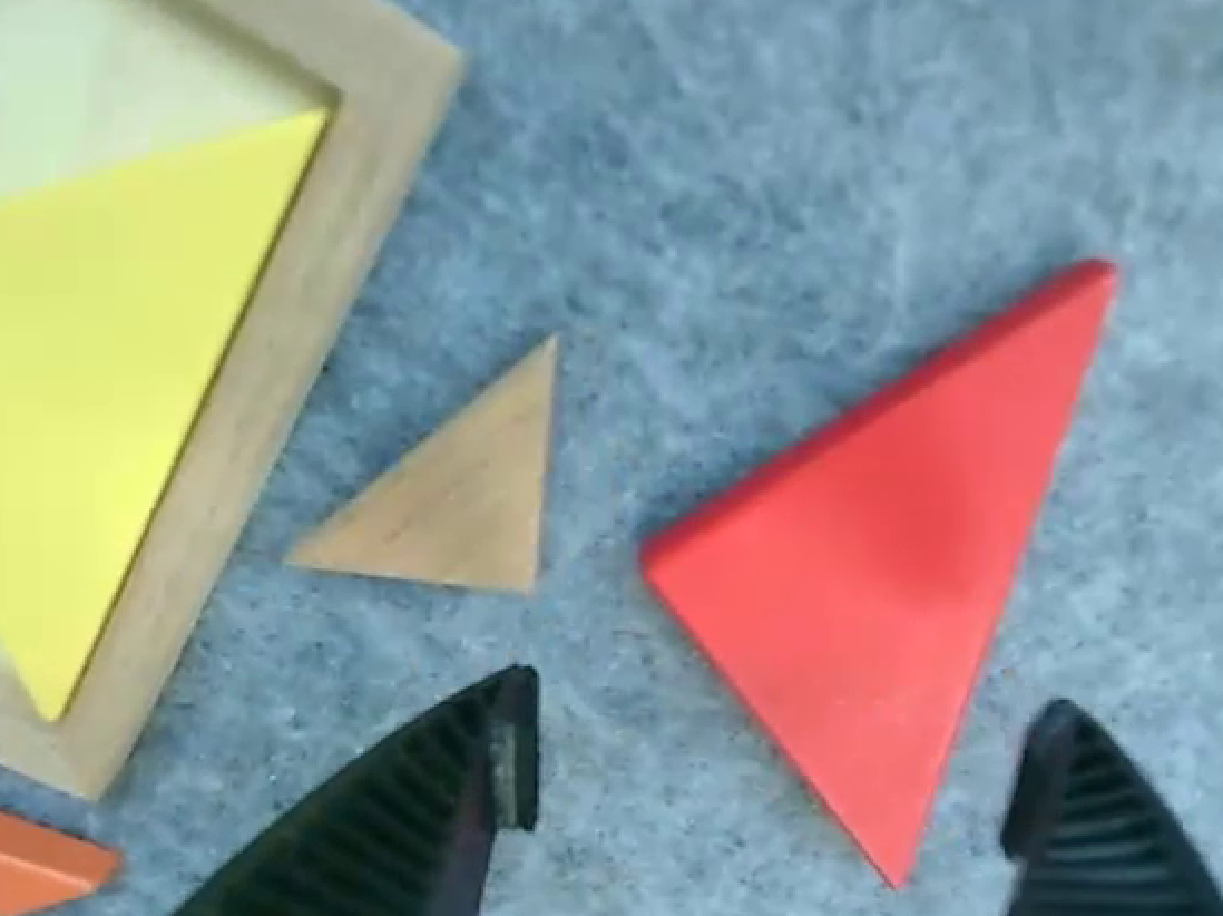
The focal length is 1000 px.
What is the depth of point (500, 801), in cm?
11.1
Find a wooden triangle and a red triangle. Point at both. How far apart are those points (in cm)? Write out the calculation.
Wooden triangle: at (457, 502), depth ≈ 13.5 cm
Red triangle: at (876, 576), depth ≈ 13.2 cm
Offset in the image plane ≈ 5.6 cm
Depth offset = 13.5 - 13.2 = 0.3 cm
Straight-line distance = √(offset in the image plane² + depth offset²) = √(5.6² + 0.3²) = 5.6 cm
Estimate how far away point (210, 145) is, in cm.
11.0
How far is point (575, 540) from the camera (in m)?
0.14
